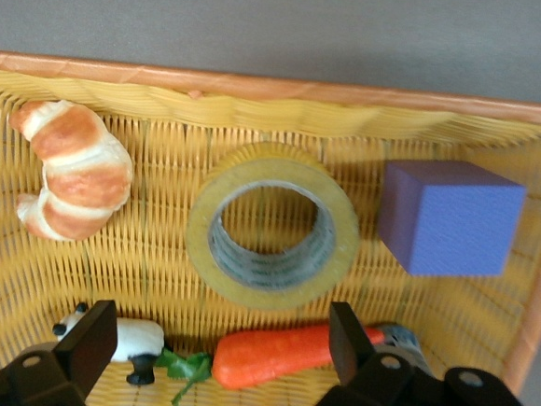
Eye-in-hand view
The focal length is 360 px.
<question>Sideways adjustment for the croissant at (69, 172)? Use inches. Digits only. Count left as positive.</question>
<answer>4</answer>
